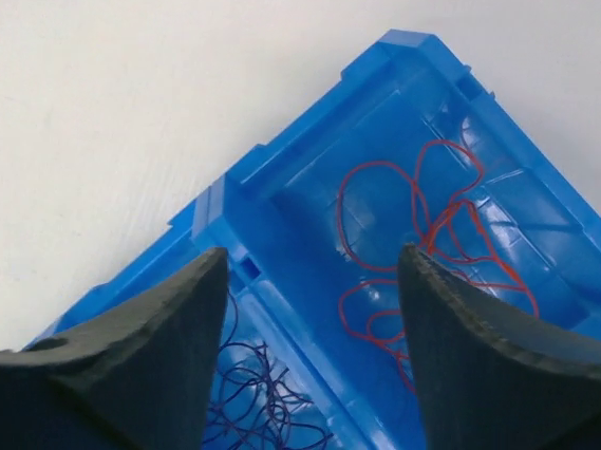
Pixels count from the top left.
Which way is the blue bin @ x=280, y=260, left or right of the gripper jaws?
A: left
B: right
A
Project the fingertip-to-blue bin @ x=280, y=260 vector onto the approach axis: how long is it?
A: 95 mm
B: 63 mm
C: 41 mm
B
